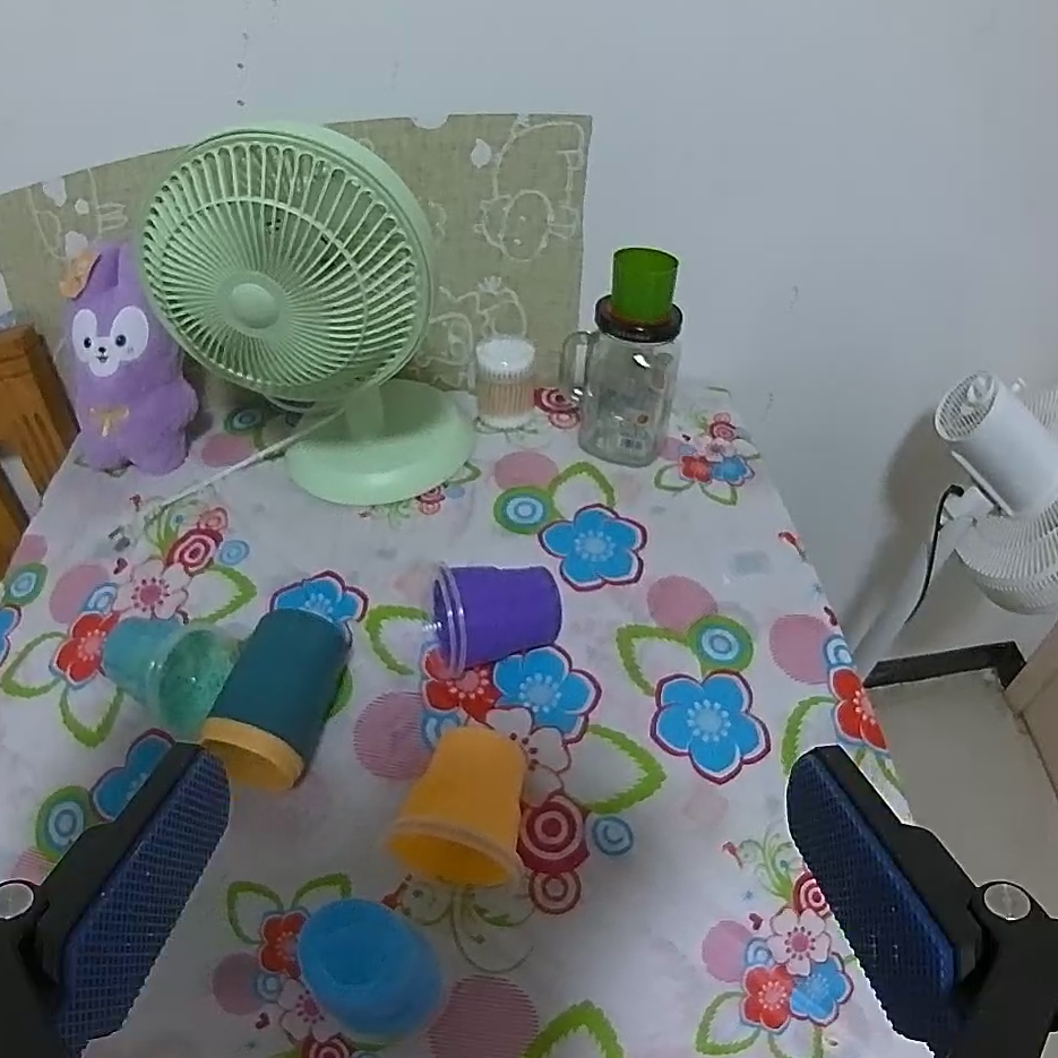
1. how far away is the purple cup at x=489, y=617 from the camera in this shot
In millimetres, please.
The purple cup at x=489, y=617 sits about 428 mm away.
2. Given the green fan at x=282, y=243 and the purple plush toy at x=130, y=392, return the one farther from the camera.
The purple plush toy is the more distant one.
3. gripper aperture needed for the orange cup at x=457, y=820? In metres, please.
My estimate is 0.060 m.
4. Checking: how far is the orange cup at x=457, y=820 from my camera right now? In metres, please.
Maybe 0.321 m.
